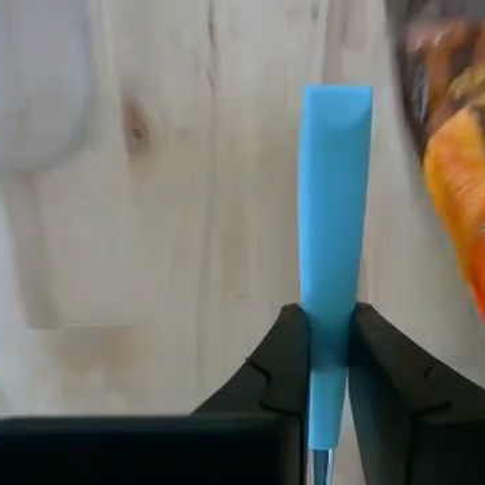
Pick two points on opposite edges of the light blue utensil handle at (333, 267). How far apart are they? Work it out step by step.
Physical span ~ 1.3 cm
Endpoints: (300, 265), (359, 269)
Span in pixels = sqrt((359 - 300)**2 + (269 - 265)**2) = 59 px
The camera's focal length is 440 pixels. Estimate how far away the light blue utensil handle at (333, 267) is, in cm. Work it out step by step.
Distance from the camera = focal length * physical span / span in pixels = 440 * 1.3 / 59 = 9.7 cm
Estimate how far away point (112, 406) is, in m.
0.164
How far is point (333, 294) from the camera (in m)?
0.096
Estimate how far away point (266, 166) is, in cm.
14.7
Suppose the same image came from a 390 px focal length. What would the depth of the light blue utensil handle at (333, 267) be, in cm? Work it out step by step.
Distance from the camera = focal length * physical span / span in pixels = 390 * 1.3 / 59 = 8.6 cm
